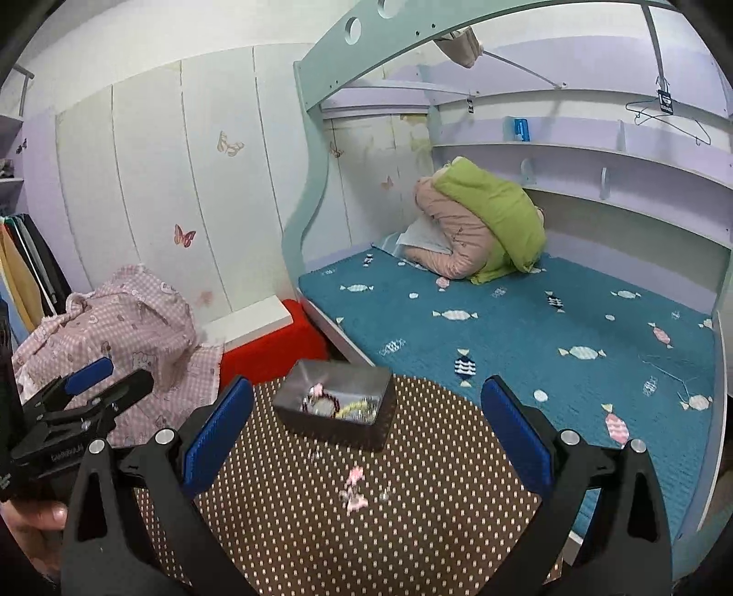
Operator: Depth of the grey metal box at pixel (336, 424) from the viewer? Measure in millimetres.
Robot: 309 millimetres, roughly.
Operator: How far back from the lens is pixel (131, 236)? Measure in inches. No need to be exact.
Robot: Pixel (131, 236) sits about 41 inches away.
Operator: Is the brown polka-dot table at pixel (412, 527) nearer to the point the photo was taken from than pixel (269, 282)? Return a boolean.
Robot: True
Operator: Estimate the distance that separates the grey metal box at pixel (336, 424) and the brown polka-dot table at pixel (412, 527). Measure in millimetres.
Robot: It comes to 152 millimetres.
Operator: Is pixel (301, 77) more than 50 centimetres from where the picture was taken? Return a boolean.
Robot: True
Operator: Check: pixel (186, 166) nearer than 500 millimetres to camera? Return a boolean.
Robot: False
